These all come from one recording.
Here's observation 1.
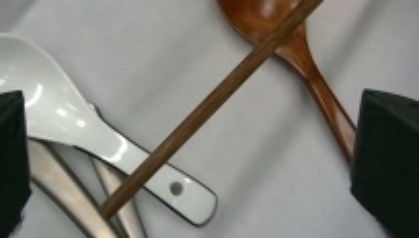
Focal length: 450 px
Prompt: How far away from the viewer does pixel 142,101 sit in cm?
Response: 21.9 centimetres

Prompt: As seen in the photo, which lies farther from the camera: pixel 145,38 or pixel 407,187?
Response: Pixel 145,38

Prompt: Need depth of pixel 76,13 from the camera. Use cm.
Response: 23.0 centimetres

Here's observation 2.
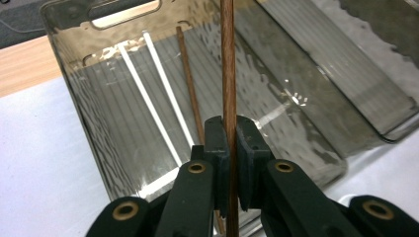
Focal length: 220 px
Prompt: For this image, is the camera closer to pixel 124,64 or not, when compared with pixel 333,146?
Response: Nope

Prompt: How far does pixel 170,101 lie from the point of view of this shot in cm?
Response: 24.7 centimetres

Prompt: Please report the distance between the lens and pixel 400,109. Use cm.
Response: 26.1 centimetres

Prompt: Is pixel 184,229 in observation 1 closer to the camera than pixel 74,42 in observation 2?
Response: Yep

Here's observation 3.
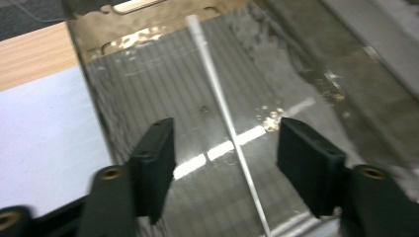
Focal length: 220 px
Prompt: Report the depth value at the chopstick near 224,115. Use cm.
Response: 21.4 centimetres

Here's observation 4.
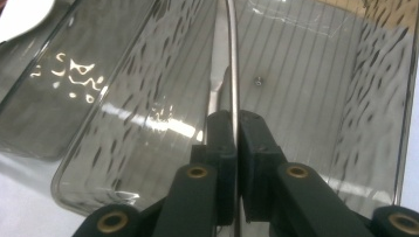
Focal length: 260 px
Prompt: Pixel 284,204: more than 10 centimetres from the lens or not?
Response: Nope

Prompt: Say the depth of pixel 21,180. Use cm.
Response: 19.4 centimetres

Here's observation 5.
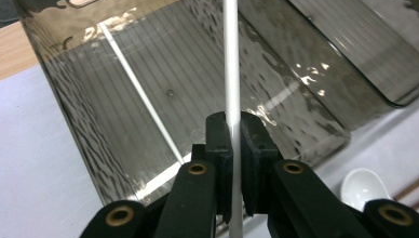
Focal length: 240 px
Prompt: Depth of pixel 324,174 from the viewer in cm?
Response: 21.7 centimetres

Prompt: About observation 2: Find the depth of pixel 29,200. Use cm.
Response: 19.9 centimetres

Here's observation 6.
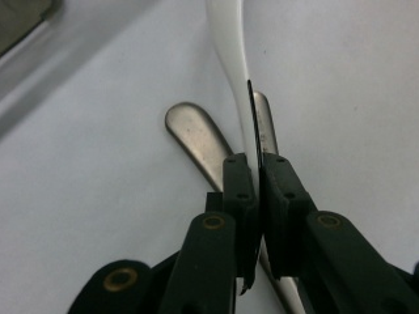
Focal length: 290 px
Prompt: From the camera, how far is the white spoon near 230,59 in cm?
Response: 11.8 centimetres

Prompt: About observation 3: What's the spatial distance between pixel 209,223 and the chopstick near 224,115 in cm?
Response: 9.8 centimetres

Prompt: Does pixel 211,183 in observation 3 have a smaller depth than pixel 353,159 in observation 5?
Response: Yep

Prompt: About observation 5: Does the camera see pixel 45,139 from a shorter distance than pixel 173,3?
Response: Yep

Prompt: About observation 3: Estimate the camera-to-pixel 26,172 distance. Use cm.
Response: 19.2 centimetres

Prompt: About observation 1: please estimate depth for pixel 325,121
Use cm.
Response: 22.6 centimetres

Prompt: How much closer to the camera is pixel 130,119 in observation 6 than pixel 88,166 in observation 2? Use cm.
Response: 9.0 centimetres

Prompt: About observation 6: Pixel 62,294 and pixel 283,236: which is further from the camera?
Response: Pixel 62,294

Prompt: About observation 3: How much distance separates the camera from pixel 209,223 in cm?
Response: 17.8 centimetres

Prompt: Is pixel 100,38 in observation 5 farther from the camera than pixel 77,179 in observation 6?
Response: Yep

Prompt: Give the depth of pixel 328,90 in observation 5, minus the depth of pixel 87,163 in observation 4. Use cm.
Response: 6.5 centimetres

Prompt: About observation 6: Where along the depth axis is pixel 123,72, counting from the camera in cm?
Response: 12.6 centimetres

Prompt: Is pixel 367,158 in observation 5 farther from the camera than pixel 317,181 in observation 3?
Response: Yep

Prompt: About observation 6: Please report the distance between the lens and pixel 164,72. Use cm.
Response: 12.7 centimetres

